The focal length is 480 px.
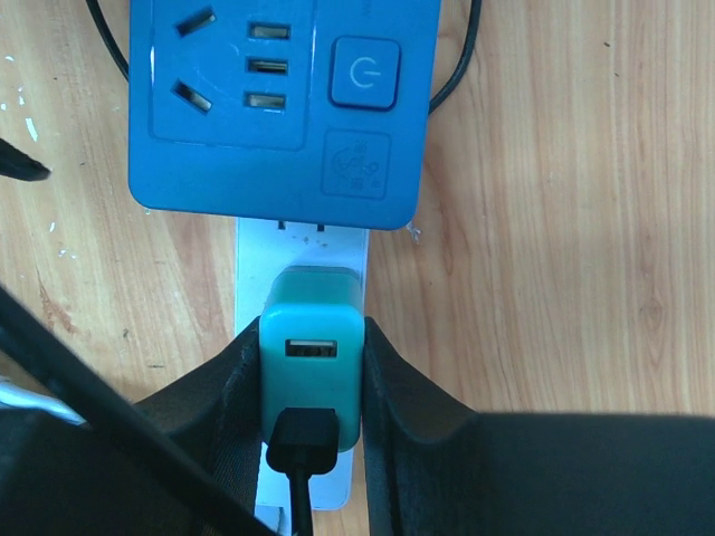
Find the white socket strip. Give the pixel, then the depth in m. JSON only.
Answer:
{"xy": [301, 251], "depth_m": 0.148}

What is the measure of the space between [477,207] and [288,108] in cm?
11.1

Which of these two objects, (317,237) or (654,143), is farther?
(654,143)

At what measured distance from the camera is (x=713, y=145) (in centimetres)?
18.1

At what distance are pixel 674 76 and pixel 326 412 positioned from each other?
17.0 cm

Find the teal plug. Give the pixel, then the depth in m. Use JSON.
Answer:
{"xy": [312, 324], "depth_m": 0.114}

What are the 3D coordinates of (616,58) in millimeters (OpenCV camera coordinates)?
(92, -75, 175)

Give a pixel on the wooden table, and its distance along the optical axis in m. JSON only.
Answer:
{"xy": [592, 223], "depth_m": 0.186}

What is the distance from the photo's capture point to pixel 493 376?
0.649 feet

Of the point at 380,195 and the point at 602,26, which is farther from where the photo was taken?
the point at 602,26

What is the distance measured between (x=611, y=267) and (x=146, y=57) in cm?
17.5

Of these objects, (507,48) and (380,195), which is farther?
(507,48)

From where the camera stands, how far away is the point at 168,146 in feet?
0.30

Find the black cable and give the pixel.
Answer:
[298, 448]

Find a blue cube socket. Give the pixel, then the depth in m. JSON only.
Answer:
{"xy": [279, 101], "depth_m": 0.092}

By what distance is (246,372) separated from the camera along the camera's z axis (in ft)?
0.34

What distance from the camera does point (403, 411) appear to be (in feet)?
0.26

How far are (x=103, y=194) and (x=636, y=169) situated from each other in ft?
0.67

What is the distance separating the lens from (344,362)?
0.12 meters

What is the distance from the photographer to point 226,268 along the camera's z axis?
18.9 cm

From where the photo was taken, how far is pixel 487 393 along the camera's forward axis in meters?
0.20

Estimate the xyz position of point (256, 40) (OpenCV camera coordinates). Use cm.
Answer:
(-1.9, -4.3, 8.9)
